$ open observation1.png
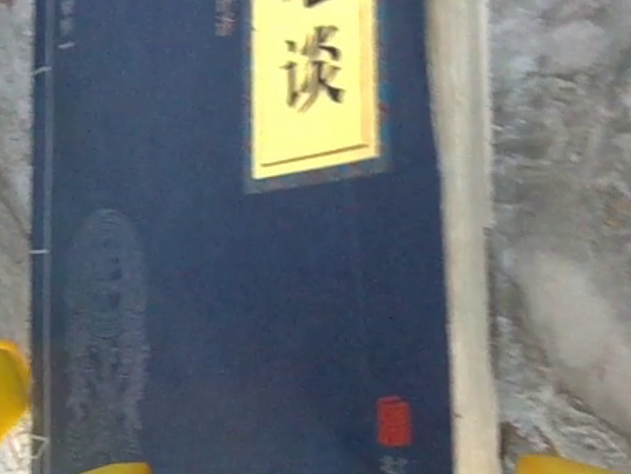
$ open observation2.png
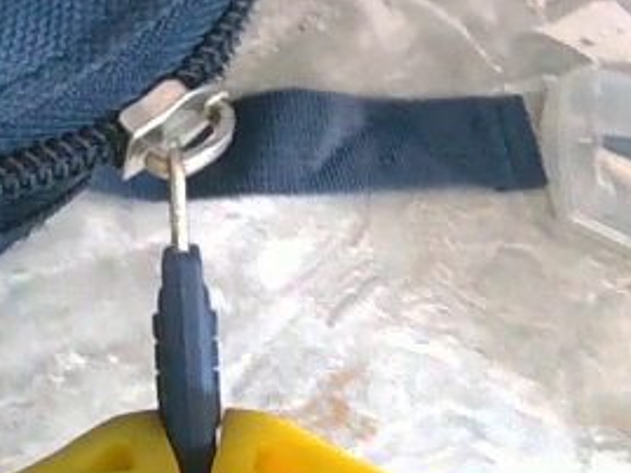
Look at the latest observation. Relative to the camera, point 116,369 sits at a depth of 0.18 metres.
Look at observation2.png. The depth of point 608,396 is 0.23 metres.
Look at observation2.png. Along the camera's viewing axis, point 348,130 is 0.21 metres out.
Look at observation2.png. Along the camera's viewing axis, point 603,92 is 0.23 metres out.
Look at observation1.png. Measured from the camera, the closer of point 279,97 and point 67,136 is point 279,97.
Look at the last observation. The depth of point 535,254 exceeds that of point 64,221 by 0.05 metres.
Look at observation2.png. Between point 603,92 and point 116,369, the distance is 0.13 metres.
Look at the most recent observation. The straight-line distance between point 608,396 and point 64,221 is 0.13 metres.
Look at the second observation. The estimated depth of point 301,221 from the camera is 0.20 metres.
